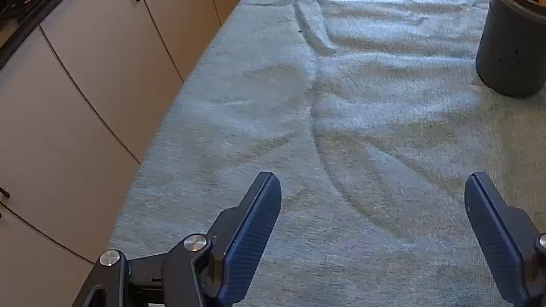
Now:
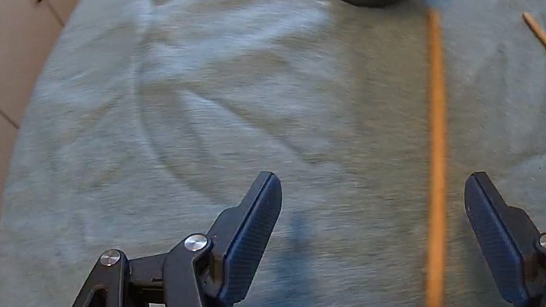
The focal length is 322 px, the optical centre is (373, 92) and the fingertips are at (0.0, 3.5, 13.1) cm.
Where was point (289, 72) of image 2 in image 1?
[455, 143]
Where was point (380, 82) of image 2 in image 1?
[520, 159]
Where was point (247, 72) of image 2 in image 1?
[422, 137]
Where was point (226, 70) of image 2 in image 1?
[403, 133]
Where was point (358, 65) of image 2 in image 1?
[505, 144]
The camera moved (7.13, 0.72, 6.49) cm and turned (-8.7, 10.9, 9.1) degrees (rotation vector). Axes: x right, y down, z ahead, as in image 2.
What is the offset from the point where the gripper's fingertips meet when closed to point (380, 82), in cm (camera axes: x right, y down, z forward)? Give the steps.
Match in image 1: (520, 159)
Lens distortion: too large to triangulate
Depth by eye ≈ 19.2 cm
Right of the camera = (x - centre x) × depth / focal length = (380 - 373) × 19.2 / 322 = 0.4 cm
Down from the camera = (y - centre y) × depth / focal length = (82 - 92) × 19.2 / 322 = -0.6 cm
From the fingertips = (right, down, depth) - fingertips = (0.4, -0.6, 19.2) - (0.0, 3.5, 13.1) = (0.4, -4.1, 6.1) cm
Would the fingertips close on that exact spot? no
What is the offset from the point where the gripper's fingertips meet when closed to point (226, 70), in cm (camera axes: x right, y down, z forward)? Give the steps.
Match in image 1: (403, 133)
Lens distortion: too large to triangulate
Depth by eye ≈ 19.1 cm
Right of the camera ≈ -9.5 cm
Down from the camera ≈ -1.4 cm
From the fingertips = (right, down, depth) - fingertips = (-9.5, -1.4, 19.1) - (0.0, 3.5, 13.1) = (-9.5, -4.9, 6.0) cm
Would the fingertips close on that exact spot? no
